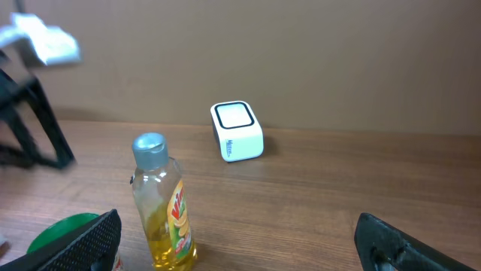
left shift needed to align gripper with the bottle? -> yep
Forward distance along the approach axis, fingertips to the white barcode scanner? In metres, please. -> roughly 0.371 meters
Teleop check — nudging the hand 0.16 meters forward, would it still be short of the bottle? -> nope
